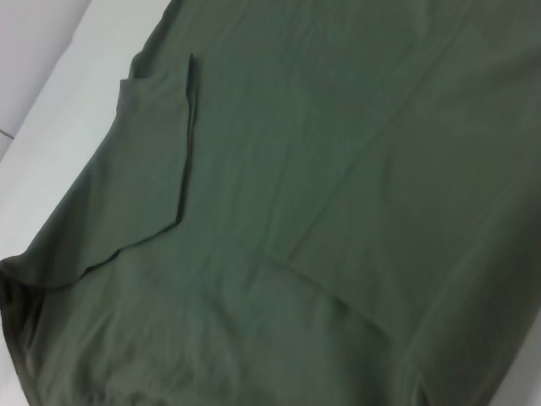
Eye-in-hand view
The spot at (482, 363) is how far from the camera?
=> 21.8cm
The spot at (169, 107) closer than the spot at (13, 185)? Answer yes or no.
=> Yes
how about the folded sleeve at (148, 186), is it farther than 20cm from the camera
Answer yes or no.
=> Yes
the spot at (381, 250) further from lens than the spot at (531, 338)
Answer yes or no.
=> Yes
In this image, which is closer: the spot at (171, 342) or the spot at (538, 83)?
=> The spot at (538, 83)
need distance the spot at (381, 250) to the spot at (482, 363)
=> 6.9cm
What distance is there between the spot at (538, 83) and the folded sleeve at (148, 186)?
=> 29.9cm
